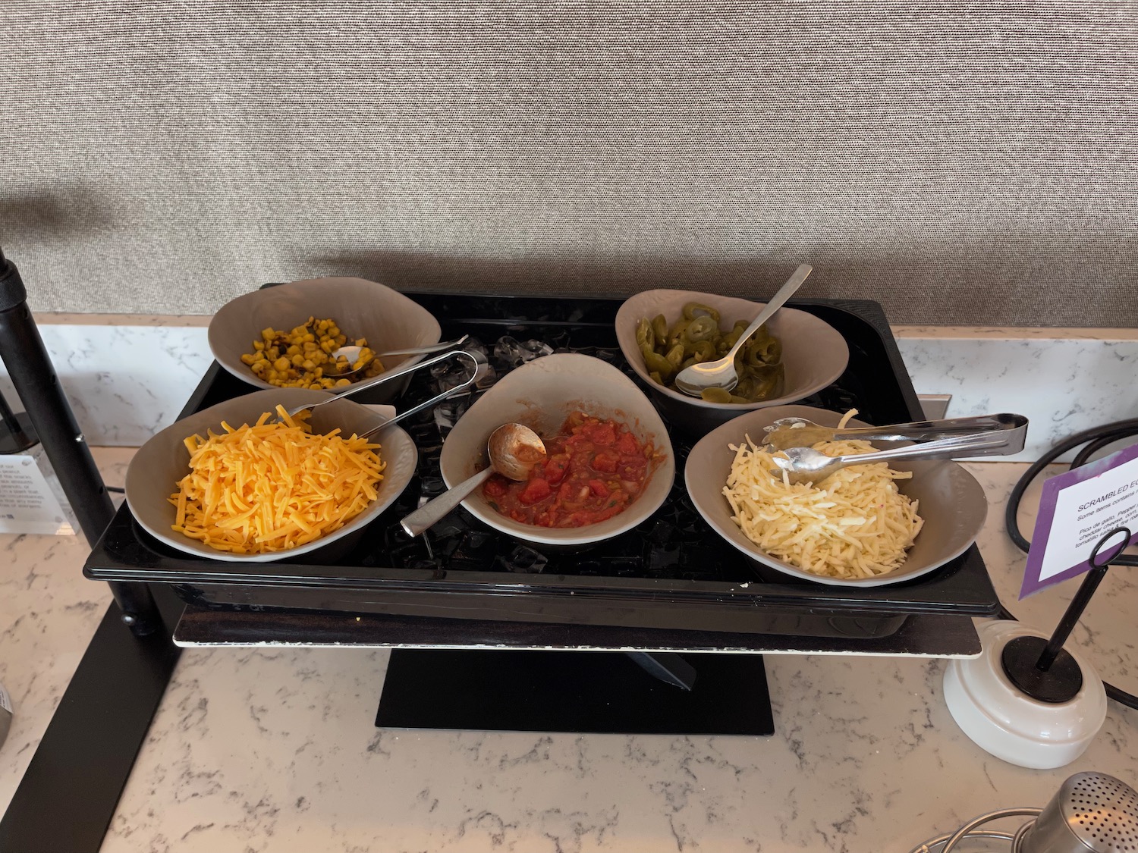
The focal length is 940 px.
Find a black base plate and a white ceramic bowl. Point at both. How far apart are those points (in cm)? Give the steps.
Black base plate: at (570, 694), depth ≈ 62.2 cm
White ceramic bowl: at (928, 486), depth ≈ 57.2 cm
Gap across the image ≈ 26.0 cm
Depth gap = 62.2 − 57.2 = 5.0 cm
Distance = √(gap across the image² + depth gap²) = √(26.0² + 5.0²) = 26.5 cm
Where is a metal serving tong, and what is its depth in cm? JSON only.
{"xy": [921, 432], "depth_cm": 54.9}
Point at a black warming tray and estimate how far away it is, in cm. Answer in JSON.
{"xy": [576, 580], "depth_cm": 52.0}
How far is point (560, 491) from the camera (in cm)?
58.8
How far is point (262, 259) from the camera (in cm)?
74.3
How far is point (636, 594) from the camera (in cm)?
51.4
